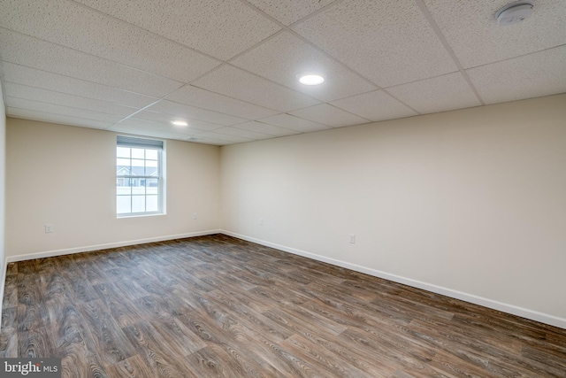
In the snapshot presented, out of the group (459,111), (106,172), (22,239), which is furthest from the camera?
(106,172)

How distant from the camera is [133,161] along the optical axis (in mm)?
5289

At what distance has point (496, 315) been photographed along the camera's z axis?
2.69 m

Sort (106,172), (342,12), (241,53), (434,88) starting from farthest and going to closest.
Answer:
(106,172) → (434,88) → (241,53) → (342,12)

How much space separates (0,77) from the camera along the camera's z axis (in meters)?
2.25

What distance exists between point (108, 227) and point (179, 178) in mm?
1647

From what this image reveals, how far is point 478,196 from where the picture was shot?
291cm

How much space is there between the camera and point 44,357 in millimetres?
1921

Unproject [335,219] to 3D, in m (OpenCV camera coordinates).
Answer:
(0.84, 0.50, 4.22)

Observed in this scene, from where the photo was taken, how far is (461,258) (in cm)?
304

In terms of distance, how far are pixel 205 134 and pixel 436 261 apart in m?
4.16

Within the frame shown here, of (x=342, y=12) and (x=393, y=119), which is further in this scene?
(x=393, y=119)

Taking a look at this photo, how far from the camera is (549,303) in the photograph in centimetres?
253

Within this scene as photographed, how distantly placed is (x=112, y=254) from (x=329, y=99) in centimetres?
436

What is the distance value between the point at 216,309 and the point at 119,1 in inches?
102

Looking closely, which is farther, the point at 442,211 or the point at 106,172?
the point at 106,172

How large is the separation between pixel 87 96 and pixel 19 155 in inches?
91.2

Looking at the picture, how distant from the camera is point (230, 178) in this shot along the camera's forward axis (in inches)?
246

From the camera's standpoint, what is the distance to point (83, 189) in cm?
458

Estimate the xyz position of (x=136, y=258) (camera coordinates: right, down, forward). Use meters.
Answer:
(-2.40, 1.15, 4.32)

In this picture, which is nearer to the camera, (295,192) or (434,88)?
(434,88)

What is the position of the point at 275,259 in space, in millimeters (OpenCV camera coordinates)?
(-127, 1200, 4465)

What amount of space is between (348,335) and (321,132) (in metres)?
3.09
